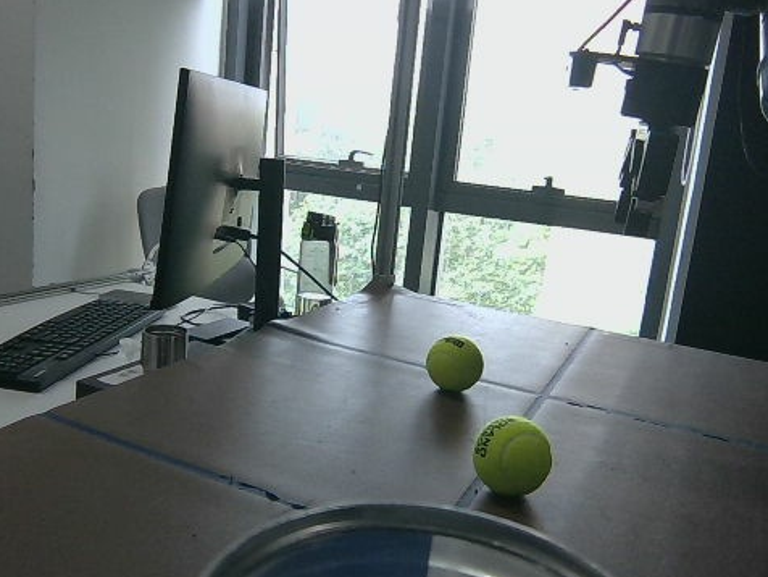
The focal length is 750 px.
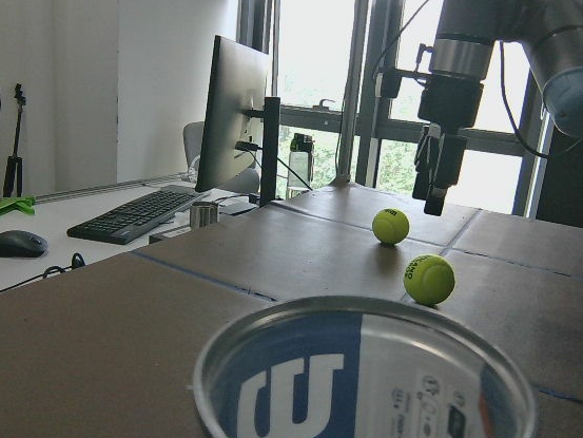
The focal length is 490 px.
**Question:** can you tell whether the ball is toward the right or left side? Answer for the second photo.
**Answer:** right

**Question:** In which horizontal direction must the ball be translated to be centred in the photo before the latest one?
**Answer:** left

